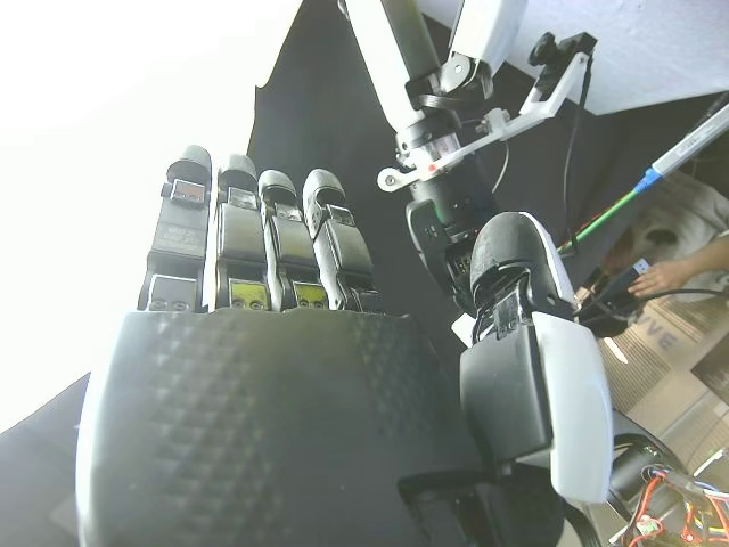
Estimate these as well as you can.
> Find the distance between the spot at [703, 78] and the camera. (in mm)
387mm.
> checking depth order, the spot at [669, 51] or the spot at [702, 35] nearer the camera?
The spot at [702, 35].
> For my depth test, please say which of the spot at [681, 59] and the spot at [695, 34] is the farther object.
The spot at [681, 59].
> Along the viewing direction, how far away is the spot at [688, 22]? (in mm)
310mm.
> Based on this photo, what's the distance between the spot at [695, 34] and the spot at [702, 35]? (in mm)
6mm.
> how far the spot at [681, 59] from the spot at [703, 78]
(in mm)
42mm.
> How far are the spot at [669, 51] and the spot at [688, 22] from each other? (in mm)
70mm.
